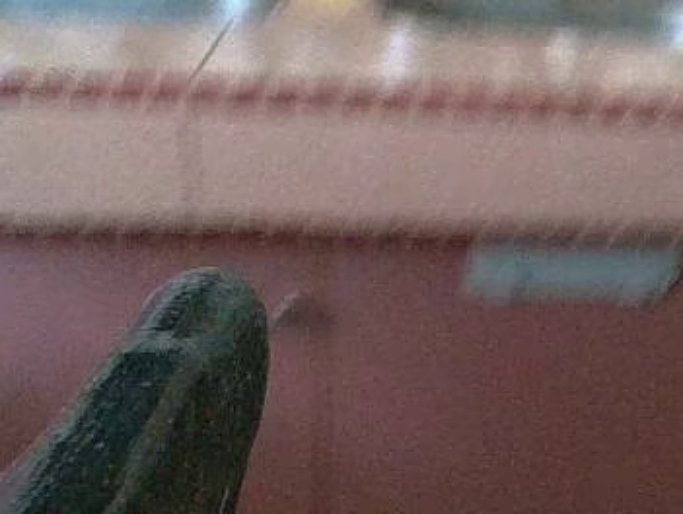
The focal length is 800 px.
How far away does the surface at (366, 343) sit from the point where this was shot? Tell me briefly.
From the lens, the surface at (366, 343) is about 53.9 cm away.
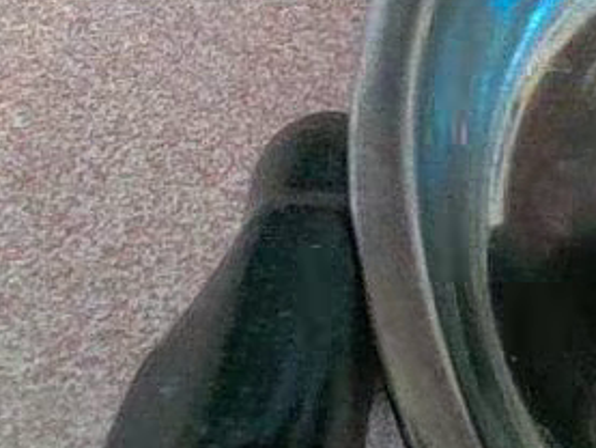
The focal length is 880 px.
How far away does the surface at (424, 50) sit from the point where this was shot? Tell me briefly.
From the lens, the surface at (424, 50) is about 9.0 cm away.
